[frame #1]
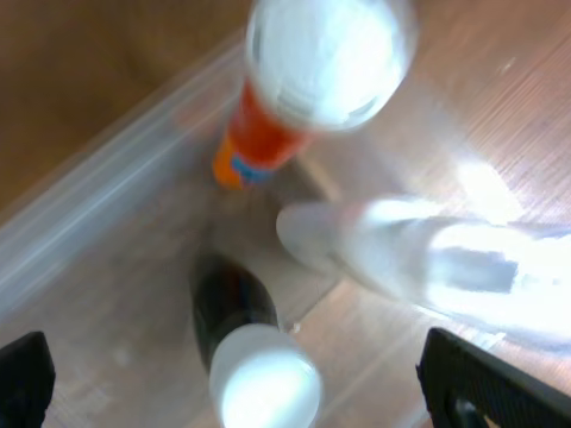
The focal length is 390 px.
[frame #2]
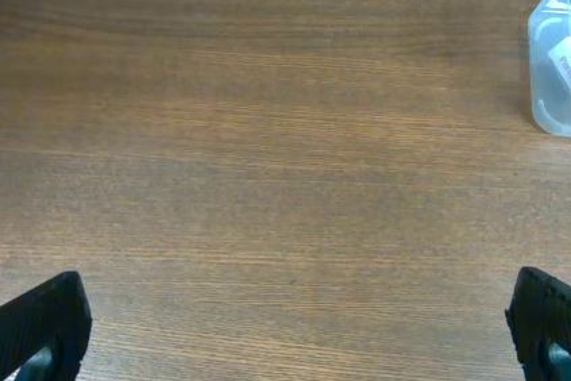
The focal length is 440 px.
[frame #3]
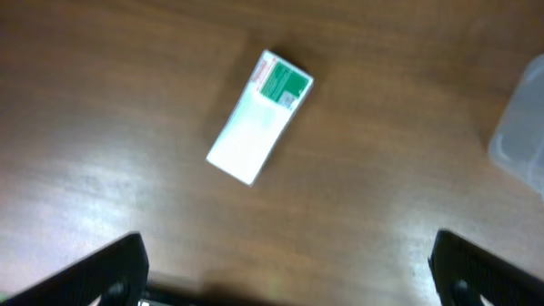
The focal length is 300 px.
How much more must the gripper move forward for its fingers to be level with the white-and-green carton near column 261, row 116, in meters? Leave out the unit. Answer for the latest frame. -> 0.193
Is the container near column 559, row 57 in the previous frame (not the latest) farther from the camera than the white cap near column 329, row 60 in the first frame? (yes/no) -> yes
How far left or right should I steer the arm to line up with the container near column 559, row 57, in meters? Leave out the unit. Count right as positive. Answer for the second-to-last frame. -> +0.184
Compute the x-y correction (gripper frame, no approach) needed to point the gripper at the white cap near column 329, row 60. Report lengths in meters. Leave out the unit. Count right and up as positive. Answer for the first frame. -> [+0.020, +0.066]
